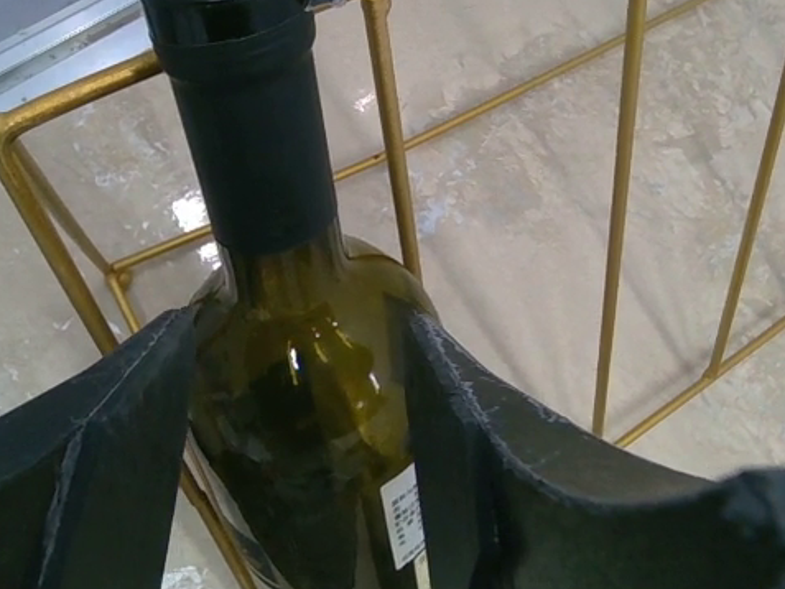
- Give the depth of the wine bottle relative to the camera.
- about 14.9cm
